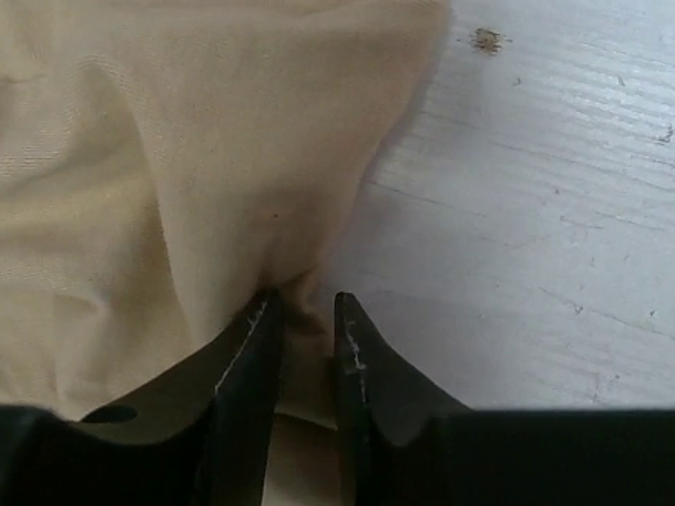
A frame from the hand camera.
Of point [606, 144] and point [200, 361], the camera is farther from point [606, 144].
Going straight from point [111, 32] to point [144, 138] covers 3cm.
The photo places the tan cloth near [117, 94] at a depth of 14cm.
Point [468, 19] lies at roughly 13cm from the camera.
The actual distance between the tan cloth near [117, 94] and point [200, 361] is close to 8cm.
